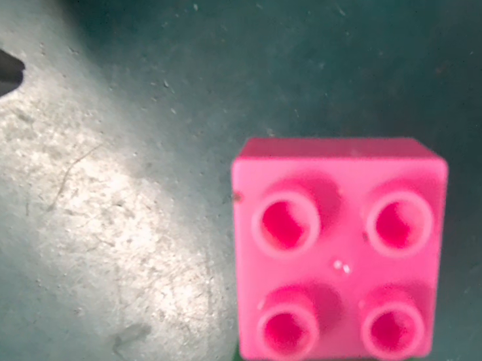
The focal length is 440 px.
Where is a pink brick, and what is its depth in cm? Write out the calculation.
Location: (336, 202)
Edges: (236, 251), (439, 251)
Span in pixels = 439 - 236 = 203 px
Actual span ≈ 3.2 cm
Depth = focal length × actual span / span in pixels = 440 × 3.2 / 203 = 6.9 cm
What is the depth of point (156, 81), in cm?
15.6
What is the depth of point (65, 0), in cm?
14.7
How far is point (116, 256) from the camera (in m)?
0.173
